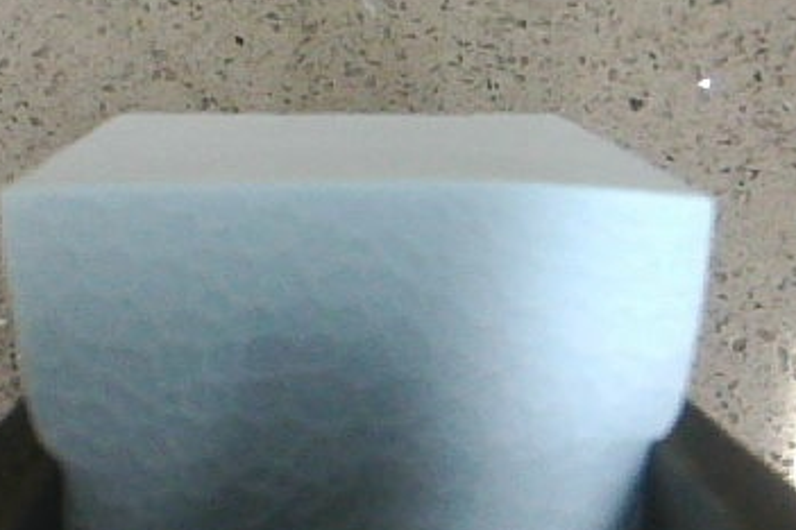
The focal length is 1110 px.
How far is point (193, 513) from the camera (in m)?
0.095
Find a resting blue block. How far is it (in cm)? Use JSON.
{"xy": [359, 363], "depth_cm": 9.2}
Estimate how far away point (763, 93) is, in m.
0.245
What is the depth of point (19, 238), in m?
0.088
